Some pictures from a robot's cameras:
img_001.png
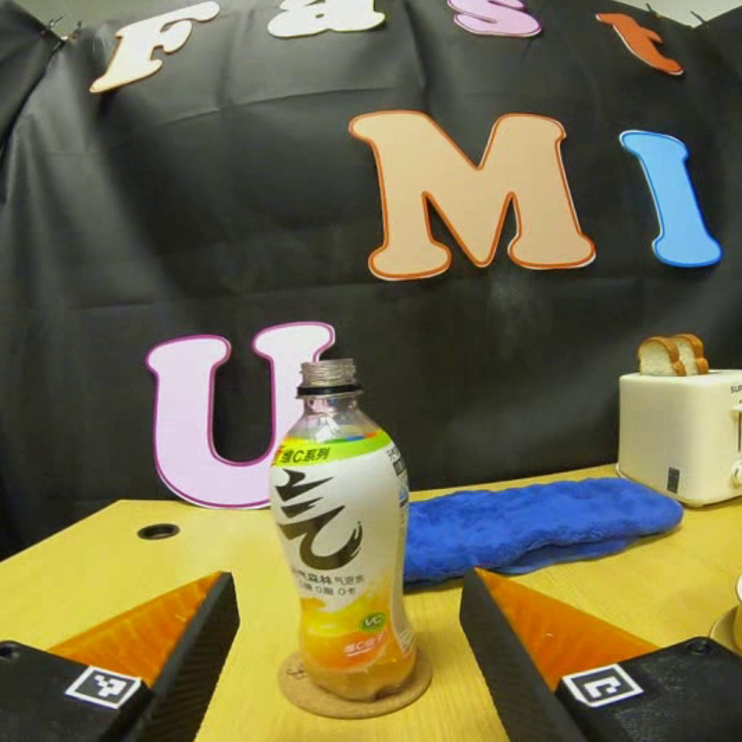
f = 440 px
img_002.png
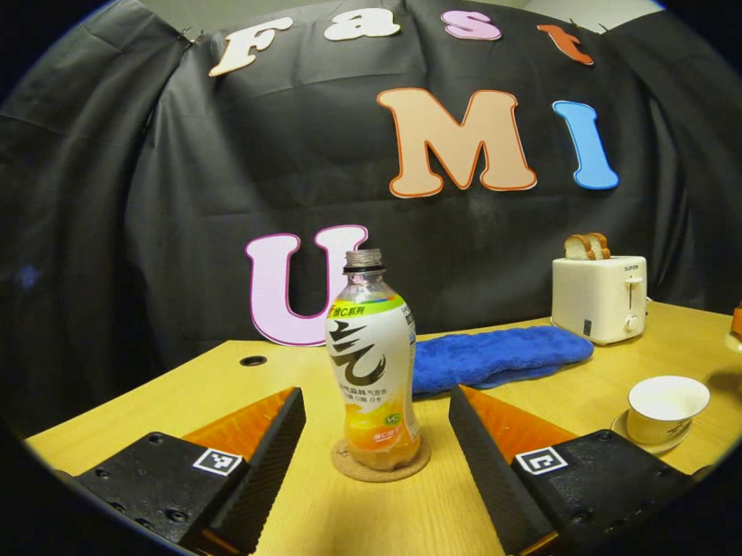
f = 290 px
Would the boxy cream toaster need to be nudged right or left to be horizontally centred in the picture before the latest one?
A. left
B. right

A.

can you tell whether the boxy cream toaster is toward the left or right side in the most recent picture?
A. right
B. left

A.

